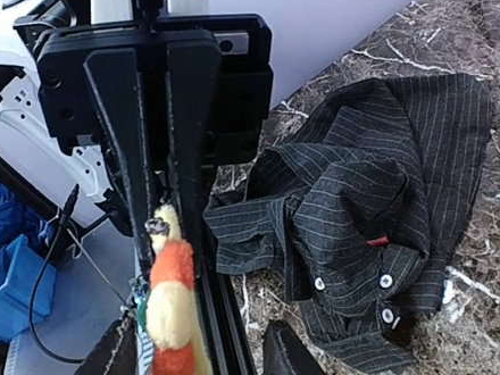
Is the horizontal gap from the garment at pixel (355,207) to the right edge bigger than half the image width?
no

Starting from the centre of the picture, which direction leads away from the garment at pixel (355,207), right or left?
left

